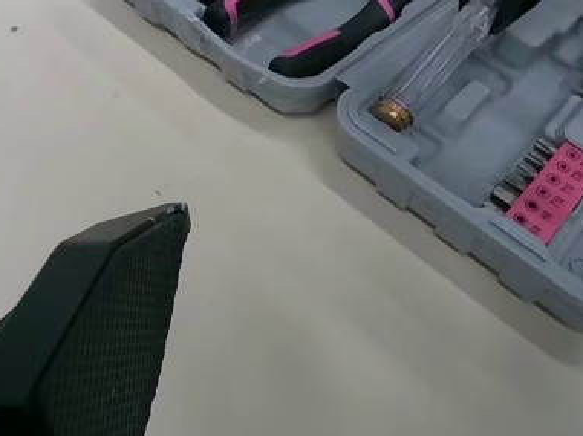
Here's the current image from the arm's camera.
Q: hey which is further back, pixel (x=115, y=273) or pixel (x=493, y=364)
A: pixel (x=493, y=364)
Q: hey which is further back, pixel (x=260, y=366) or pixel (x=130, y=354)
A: pixel (x=260, y=366)
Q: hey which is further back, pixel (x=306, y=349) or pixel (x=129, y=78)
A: pixel (x=129, y=78)
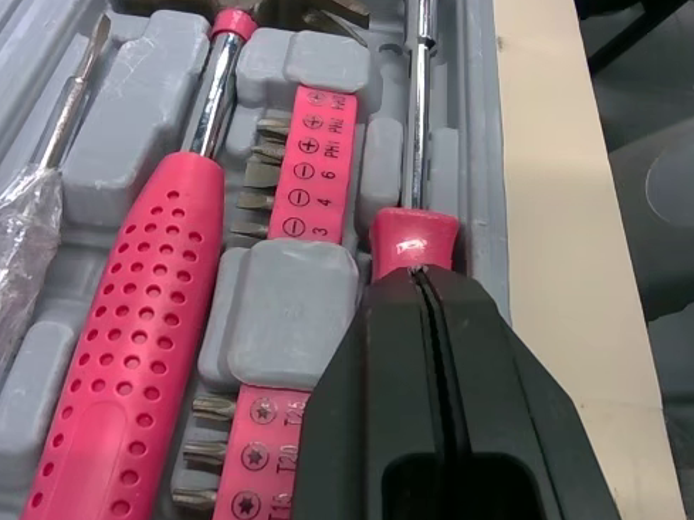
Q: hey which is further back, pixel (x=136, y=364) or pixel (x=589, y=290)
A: pixel (x=589, y=290)
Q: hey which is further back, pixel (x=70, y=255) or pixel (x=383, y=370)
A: pixel (x=70, y=255)
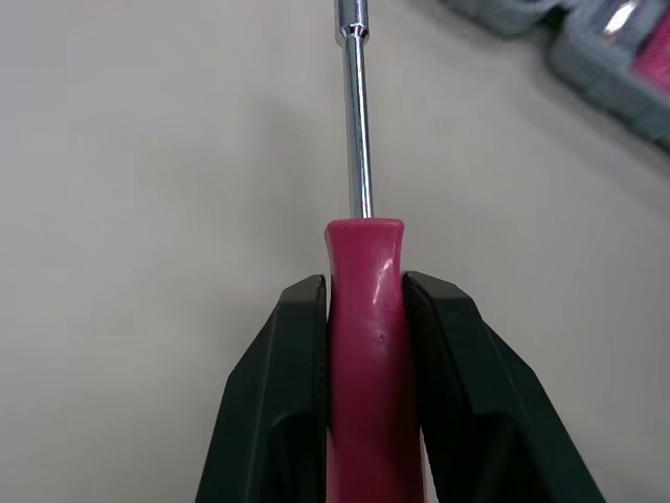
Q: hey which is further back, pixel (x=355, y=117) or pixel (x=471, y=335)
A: pixel (x=355, y=117)
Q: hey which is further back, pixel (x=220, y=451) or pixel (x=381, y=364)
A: pixel (x=381, y=364)
